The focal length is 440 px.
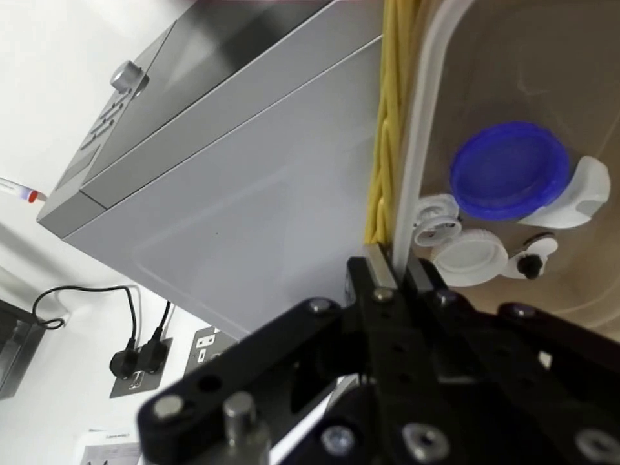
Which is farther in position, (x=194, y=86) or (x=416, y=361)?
(x=194, y=86)

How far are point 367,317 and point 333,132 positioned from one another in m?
0.143

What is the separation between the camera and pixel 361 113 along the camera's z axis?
0.228m

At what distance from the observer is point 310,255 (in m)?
0.330

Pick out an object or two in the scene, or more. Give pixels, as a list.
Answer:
- blue lid [511, 170]
- clear plastic tub [527, 58]

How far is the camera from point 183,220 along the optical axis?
12.23 inches

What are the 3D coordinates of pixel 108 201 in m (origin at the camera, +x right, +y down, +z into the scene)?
(-0.142, -0.022, 0.303)

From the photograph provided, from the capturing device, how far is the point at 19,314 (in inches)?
42.46

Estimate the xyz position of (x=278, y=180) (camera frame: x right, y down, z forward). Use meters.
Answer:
(-0.019, -0.032, 0.270)

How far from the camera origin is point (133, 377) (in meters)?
0.727

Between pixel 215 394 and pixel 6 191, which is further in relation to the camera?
pixel 6 191

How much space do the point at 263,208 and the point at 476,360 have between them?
20.9 cm

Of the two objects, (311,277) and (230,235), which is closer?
(230,235)

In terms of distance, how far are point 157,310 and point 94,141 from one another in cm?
49.4

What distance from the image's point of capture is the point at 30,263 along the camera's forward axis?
2.927 ft

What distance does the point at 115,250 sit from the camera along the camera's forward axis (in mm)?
351

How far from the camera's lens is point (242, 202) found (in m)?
0.290

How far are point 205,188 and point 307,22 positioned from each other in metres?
0.128
